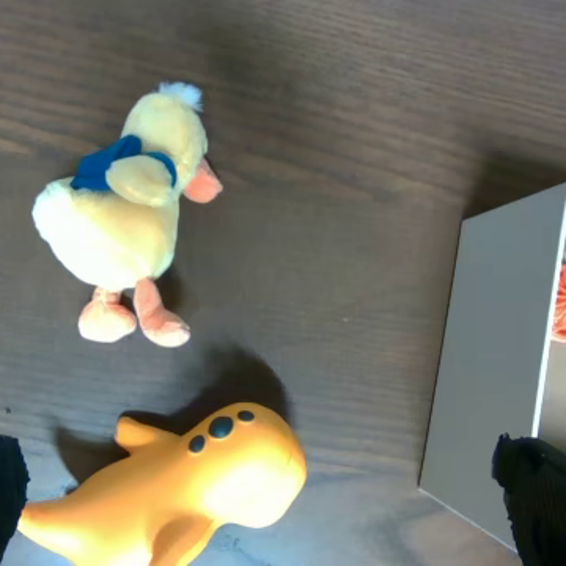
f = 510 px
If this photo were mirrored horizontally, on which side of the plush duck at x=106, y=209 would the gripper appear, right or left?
Left.
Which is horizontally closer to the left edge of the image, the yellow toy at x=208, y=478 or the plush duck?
The plush duck.
